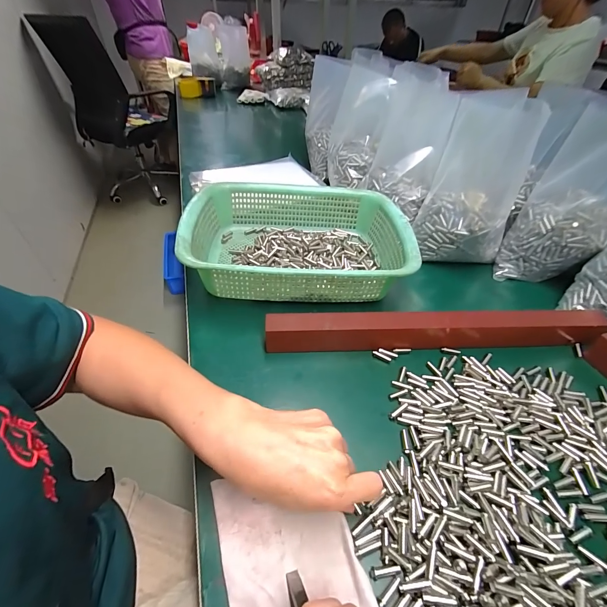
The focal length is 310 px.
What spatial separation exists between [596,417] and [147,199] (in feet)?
8.237

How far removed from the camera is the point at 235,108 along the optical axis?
49.50 inches

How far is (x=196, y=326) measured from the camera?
1.236ft

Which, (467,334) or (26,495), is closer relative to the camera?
(26,495)

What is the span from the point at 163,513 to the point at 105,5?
2.497 meters

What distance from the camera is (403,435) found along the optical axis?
28.5 centimetres

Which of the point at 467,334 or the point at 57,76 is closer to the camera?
the point at 467,334

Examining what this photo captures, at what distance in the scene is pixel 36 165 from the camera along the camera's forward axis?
4.880 feet

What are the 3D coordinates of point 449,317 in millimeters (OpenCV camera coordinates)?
(166, 16, 351)

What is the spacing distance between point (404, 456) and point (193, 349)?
0.239 meters

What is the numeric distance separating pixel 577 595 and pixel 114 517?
1.365 ft

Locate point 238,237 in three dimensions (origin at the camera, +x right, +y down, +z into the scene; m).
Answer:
(-0.105, -0.106, 0.502)

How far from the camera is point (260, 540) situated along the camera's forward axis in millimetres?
225

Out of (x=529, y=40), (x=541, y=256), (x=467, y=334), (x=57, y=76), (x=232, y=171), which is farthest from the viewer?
(x=57, y=76)

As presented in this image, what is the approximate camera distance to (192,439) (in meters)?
0.214

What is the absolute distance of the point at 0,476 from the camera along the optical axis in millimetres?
156

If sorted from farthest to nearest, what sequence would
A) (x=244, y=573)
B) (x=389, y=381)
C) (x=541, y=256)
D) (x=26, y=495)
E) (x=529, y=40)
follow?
(x=529, y=40), (x=541, y=256), (x=389, y=381), (x=244, y=573), (x=26, y=495)

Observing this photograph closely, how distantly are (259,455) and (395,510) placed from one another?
122 millimetres

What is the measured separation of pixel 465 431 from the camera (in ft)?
0.923

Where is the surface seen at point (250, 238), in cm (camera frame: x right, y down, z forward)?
(-8.5, -10.4, 49.9)

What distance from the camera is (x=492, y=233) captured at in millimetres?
441

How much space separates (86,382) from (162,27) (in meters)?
2.421

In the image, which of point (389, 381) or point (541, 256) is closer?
point (389, 381)
